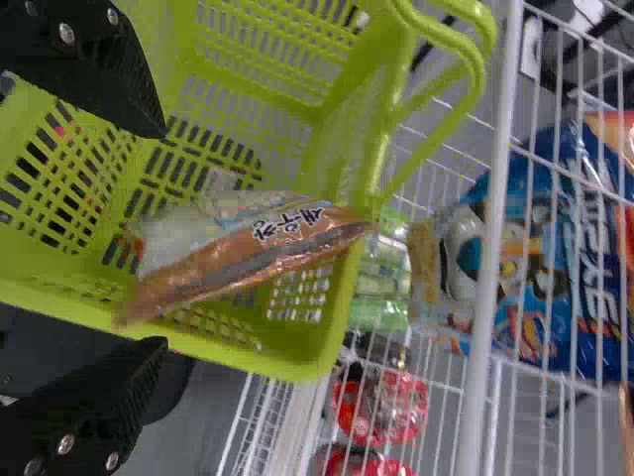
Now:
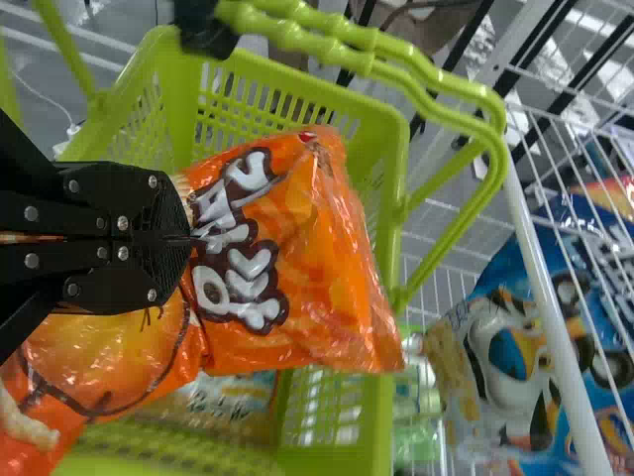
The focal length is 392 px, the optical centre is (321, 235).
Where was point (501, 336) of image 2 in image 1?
[471, 242]
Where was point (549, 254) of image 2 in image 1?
[536, 174]
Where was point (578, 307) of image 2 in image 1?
[543, 228]
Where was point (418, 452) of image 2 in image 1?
[387, 322]
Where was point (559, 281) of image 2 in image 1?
[537, 202]
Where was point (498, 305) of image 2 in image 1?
[476, 215]
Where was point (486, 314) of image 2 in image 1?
[465, 221]
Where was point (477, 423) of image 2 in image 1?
[433, 308]
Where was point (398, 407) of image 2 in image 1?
[378, 284]
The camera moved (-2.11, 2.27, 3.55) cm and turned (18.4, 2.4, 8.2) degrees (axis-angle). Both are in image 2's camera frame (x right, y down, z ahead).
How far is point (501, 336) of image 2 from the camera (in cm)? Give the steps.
Same point in image 1: (471, 242)
Lens distortion: small
Corrected for the turn = (471, 242) rotated by (-18.4, -2.4, -8.2) degrees = (468, 350)
Parallax in x = 468 - 501 = -33 px
Pixels from centre = 468 - 321 = 147 px
Depth = (focal length × move right - pixels from centre × move ahead) / parallax = (392 × (-2.11) - 147 × 3.55) / (-33) = (-827.12 - 521.85) / (-33) = -1348.97 / (-33) = 40.9 cm
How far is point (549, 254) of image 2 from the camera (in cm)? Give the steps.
Same point in image 1: (536, 174)
Lens distortion: small
Corrected for the turn = (536, 174) rotated by (-18.4, -2.4, -8.2) degrees = (512, 272)
Parallax in x = 512 - 549 = -37 px
Pixels from centre = 512 - 321 = 191 px
Depth = (focal length × move right - pixels from centre × move ahead) / parallax = (392 × (-2.11) - 191 × 3.55) / (-37) = (-827.12 - 678.05) / (-37) = -1505.17 / (-37) = 40.7 cm
